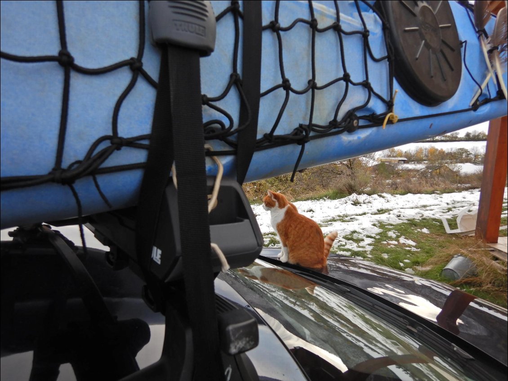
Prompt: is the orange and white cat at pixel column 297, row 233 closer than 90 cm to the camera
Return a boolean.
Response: false

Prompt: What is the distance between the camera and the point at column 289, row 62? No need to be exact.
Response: 64 cm

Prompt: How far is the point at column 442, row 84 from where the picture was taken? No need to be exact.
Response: 84 cm

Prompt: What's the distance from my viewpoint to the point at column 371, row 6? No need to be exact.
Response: 78 cm

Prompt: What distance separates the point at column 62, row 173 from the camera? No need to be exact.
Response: 47 cm

